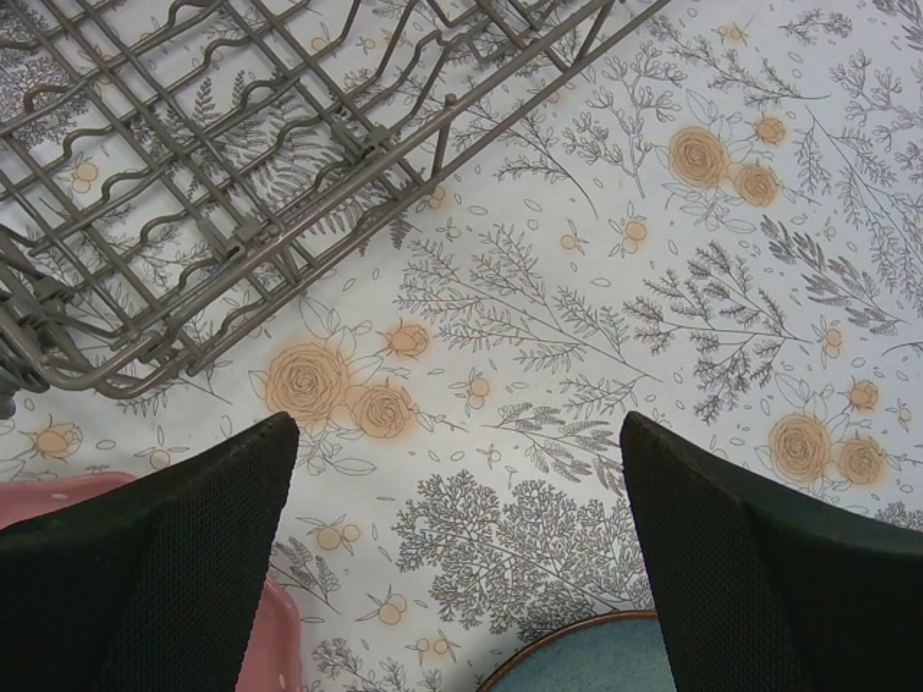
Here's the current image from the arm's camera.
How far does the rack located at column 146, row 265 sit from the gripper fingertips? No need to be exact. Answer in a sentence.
The separation between the fingertips and the rack measures 21 centimetres.
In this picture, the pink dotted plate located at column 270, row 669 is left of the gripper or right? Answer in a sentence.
To grasp the pink dotted plate, the jaws have to slide left.
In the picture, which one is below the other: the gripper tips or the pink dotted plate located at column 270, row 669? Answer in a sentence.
The pink dotted plate located at column 270, row 669 appears below the gripper tips in the picture.
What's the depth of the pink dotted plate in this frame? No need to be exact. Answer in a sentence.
The depth of the pink dotted plate is 25 centimetres.
